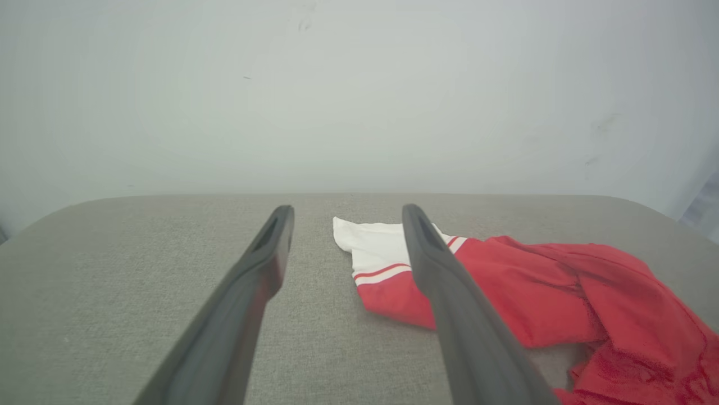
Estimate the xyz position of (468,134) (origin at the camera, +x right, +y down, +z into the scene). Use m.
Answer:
(0.253, -0.133, 0.620)

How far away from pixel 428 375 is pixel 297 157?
477 millimetres

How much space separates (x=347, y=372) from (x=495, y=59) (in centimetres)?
61.0

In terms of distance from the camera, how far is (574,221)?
428 mm

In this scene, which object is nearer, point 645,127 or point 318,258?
point 318,258

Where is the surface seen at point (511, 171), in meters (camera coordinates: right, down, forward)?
(0.387, -0.055, 0.682)

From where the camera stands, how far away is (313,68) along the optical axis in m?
0.52

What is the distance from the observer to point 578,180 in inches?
28.42

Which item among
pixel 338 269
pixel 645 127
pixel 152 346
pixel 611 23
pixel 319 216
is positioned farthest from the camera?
pixel 645 127

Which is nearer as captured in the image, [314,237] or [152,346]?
[152,346]

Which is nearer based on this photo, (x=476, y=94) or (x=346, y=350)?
(x=346, y=350)

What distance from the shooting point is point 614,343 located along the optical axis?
0.589 feet

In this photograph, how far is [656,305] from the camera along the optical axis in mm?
179

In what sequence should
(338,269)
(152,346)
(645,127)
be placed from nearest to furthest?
(152,346)
(338,269)
(645,127)

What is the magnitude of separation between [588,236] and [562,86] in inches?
15.22

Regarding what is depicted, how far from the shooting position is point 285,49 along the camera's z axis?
497mm

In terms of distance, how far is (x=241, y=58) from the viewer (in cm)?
49.5

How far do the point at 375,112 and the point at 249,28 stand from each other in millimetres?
275

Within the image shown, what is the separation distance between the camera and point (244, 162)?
582mm

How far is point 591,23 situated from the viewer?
0.54m

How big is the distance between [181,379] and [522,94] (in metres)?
0.72

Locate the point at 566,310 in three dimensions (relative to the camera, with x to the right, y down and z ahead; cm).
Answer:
(17.2, 9.7, 21.8)

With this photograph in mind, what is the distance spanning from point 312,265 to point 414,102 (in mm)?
417
